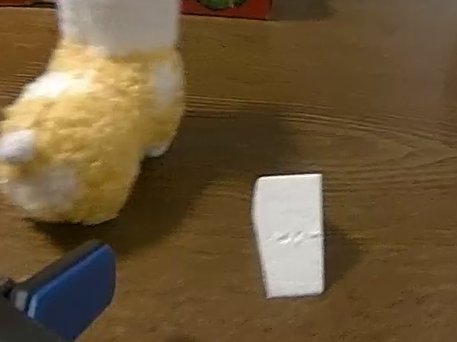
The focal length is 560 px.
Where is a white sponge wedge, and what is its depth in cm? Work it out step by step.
Location: (291, 235)
Edges: (286, 175), (290, 297)
Span in pixels = √((290 − 286)² + (297 − 175)²) = 122 px
Real span ≈ 4.5 cm
Distance = focal length × real span / span in pixels = 560 × 4.5 / 122 = 20.7 cm
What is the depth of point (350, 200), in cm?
24.5
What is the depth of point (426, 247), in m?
0.224
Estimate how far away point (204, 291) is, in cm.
19.3
